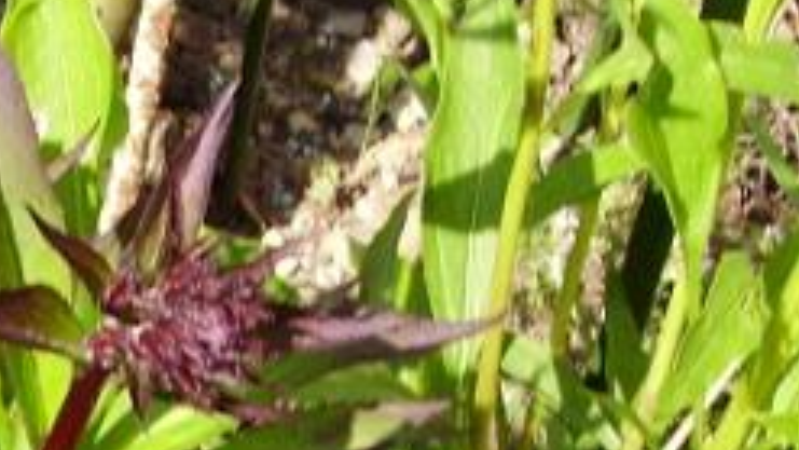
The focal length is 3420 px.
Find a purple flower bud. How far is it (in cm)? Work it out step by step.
Location: (186, 331)
Edge pixels: (88, 354), (273, 309)
Span in the image = sqrt((273 - 88)^2 + (354 - 309)^2) = 190 px
True span: about 5.1 cm
Depth = focal length * true span / span in the image = 3420 * 5.1 / 190 = 91.8 cm
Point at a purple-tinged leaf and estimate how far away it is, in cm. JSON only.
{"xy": [4, 153], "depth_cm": 99.2}
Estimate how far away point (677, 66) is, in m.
1.20
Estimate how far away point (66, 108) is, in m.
1.22
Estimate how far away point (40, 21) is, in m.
1.23
